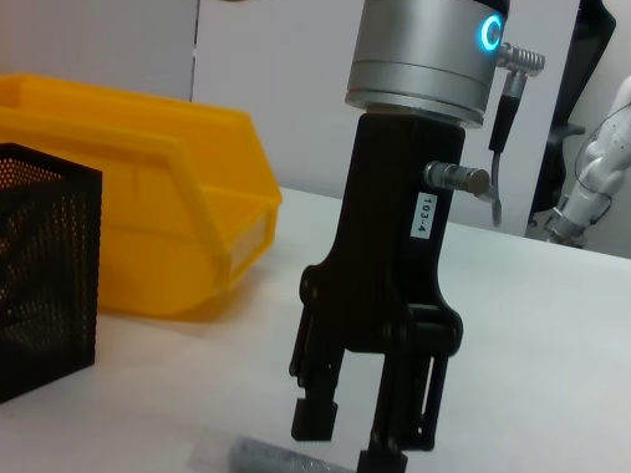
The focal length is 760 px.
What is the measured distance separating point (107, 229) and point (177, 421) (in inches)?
5.58

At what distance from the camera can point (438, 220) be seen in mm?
281

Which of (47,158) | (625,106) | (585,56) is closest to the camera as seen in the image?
(47,158)

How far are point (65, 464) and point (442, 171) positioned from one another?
0.208 m

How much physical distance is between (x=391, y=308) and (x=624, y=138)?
5.654 feet

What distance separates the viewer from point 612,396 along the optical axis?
18.37 inches

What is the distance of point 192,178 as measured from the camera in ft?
1.440

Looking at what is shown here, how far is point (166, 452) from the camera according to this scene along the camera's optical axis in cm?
35.2

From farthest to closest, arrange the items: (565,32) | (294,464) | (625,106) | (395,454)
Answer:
(625,106), (565,32), (294,464), (395,454)

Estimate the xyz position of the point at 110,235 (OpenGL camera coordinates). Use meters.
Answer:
(-0.125, 0.000, -0.465)

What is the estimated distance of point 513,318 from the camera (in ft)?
1.862

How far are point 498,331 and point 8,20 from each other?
0.426m

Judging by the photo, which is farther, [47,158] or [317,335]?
[47,158]

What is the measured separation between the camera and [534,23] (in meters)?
0.773

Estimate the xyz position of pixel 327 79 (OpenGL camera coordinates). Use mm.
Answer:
(14, 174, -838)

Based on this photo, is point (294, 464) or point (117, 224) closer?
point (294, 464)

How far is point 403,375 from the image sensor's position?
274mm

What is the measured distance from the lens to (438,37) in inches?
10.51

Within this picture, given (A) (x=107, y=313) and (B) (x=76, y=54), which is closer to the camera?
(A) (x=107, y=313)

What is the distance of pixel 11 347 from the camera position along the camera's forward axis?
36.7 cm

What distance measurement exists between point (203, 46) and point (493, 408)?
1.896 feet

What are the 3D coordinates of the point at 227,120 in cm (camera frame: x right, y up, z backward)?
(-6.4, 8.5, -55.5)

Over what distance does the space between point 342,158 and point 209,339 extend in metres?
0.430
